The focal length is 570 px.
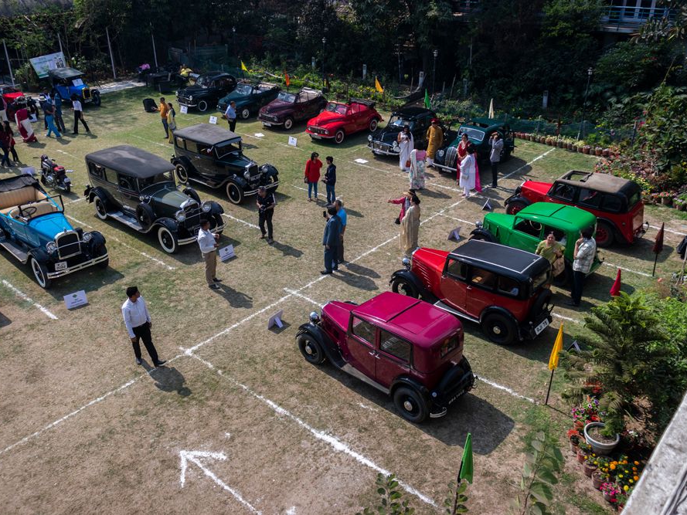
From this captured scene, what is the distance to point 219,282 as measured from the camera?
12.9 m

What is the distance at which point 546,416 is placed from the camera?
30.3 feet

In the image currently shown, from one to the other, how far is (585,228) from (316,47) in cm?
2402

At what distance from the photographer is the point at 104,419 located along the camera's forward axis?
915 cm

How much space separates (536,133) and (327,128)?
319 inches

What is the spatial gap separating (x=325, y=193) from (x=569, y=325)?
8822mm

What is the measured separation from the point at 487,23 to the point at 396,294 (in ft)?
69.4

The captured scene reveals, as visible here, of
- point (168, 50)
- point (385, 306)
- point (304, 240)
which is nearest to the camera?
point (385, 306)

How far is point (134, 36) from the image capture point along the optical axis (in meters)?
31.1

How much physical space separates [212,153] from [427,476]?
11.9m

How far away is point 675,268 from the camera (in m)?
13.5

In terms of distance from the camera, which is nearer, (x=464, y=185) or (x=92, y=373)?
(x=92, y=373)

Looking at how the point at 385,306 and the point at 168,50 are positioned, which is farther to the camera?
the point at 168,50

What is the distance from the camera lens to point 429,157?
1950 centimetres

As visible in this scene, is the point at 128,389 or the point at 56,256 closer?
the point at 128,389

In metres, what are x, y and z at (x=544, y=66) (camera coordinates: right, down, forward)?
(9.26, -8.84, 26.58)

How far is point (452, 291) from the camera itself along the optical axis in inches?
442

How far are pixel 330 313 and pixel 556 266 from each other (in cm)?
500

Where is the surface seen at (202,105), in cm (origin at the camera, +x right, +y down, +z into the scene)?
(-634, -682, 2536)

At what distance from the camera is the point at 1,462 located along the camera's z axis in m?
8.36

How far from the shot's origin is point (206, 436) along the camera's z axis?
28.9ft

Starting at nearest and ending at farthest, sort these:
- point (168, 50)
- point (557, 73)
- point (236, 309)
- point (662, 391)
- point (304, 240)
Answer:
point (662, 391) < point (236, 309) < point (304, 240) < point (557, 73) < point (168, 50)

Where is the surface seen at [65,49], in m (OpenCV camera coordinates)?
(-15.12, -11.30, 30.55)
